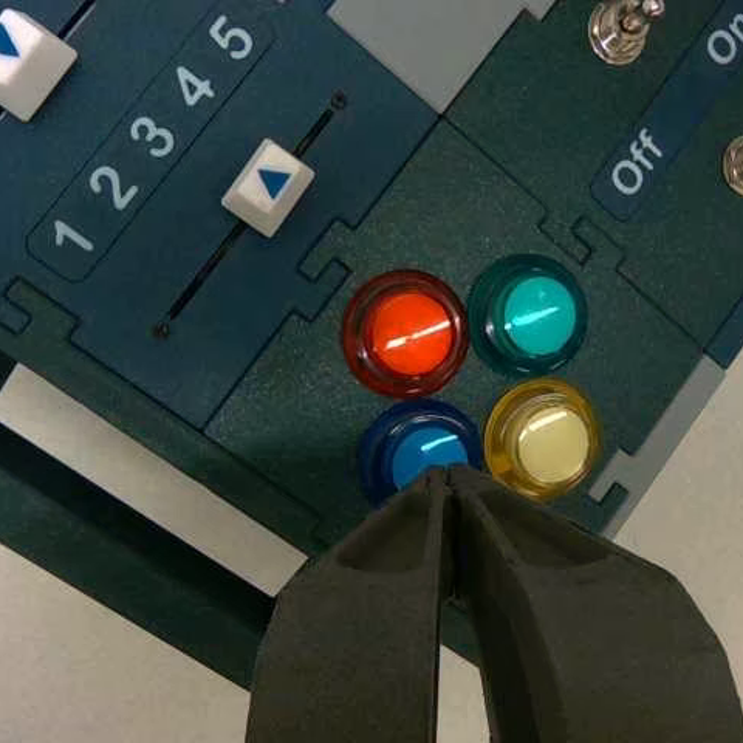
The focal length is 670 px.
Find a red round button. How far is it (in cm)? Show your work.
Pixel: (403, 324)
Endpoints: (404, 271), (404, 397)
Apparent size = 397 − 271 = 126 px
True size ≈ 3.3 cm
Distance from the camera = focal length × true size ÷ apparent size = 670 × 3.3 ÷ 126 = 17.5 cm
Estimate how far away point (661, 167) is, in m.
0.193
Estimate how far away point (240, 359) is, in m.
0.171
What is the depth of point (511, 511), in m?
0.109
